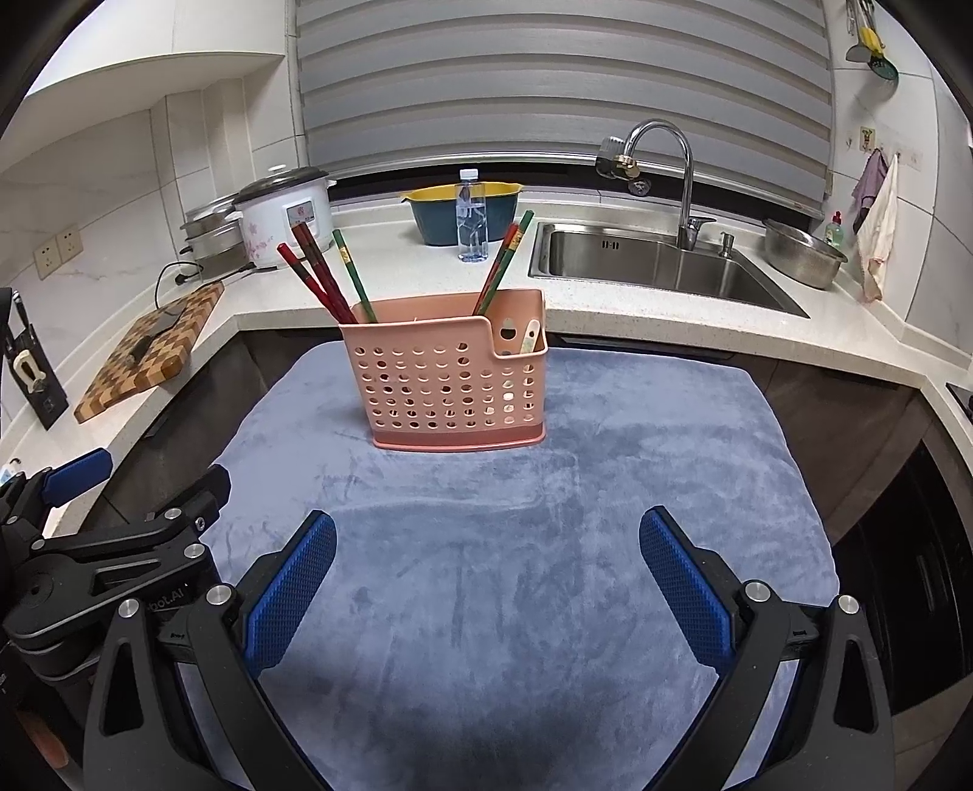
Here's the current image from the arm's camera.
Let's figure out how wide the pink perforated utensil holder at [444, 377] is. 17.7 centimetres
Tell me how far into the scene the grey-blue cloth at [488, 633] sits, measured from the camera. 24.1 centimetres
